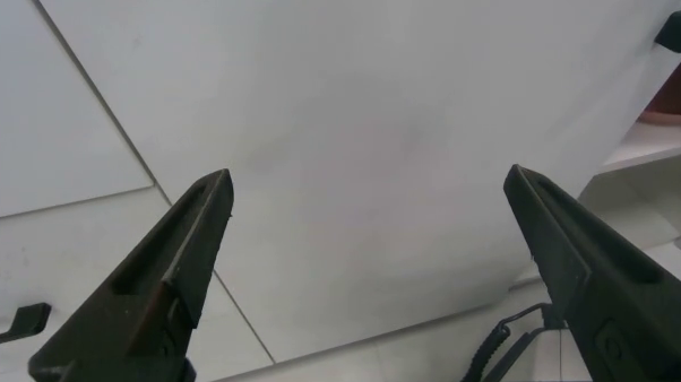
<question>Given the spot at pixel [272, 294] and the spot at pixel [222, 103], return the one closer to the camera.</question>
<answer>the spot at pixel [222, 103]</answer>
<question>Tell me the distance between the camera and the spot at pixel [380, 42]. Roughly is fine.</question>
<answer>about 17 centimeters</answer>
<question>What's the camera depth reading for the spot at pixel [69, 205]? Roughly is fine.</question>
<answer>about 20 centimeters</answer>
